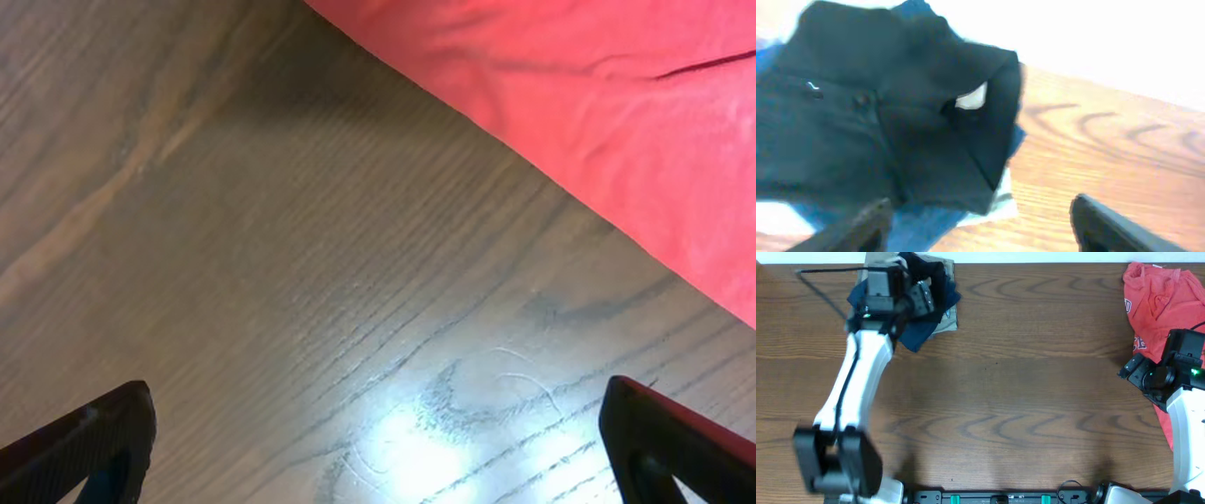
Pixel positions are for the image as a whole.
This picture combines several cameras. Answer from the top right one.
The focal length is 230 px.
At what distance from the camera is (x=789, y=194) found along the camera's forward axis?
7.23 inches

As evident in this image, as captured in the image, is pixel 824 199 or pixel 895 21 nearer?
pixel 824 199

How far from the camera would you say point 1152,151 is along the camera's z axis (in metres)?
0.42

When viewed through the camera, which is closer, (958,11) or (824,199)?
(824,199)

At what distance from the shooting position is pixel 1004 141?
0.23 m

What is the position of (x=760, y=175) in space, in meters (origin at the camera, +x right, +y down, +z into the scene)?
(-0.173, 0.039, 0.176)

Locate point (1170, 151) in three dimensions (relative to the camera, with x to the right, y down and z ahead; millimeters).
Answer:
(364, 49, 437)

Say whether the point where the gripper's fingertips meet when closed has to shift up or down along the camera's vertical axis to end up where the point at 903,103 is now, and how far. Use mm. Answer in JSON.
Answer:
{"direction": "up", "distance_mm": 54}

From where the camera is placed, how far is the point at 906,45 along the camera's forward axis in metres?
0.23

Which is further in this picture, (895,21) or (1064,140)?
(1064,140)

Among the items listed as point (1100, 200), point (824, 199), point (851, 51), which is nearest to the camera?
point (824, 199)

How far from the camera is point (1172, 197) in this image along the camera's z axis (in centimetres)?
39.8

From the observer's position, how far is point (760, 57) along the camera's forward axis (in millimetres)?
213

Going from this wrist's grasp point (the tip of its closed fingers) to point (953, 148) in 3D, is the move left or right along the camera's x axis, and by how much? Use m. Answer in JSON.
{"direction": "left", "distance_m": 0.026}

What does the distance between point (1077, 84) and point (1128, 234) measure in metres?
0.41

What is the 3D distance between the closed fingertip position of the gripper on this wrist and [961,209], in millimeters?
144

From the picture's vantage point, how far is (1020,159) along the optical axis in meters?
0.34

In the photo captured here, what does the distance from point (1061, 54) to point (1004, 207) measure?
0.907 feet

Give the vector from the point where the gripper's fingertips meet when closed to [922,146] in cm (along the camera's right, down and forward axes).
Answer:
(-5.3, -1.6, 11.2)

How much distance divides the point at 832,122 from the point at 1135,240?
0.717 ft

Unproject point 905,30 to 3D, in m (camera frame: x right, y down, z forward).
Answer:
(-0.078, -0.097, 0.229)

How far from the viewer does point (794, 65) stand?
0.20 m

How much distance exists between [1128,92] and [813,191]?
534 mm

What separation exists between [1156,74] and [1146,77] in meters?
0.01

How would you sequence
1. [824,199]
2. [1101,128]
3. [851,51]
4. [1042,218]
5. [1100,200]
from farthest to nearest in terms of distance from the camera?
[1101,128], [1100,200], [1042,218], [851,51], [824,199]

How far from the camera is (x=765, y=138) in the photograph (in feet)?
0.59

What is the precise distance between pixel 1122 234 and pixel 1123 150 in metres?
0.41
